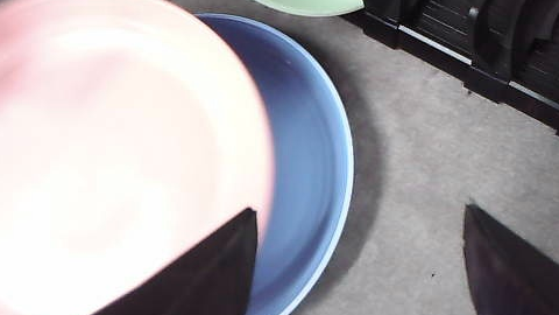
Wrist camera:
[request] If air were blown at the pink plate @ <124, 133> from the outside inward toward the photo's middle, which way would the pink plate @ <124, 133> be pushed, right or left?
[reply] right
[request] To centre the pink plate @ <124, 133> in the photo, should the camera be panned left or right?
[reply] left
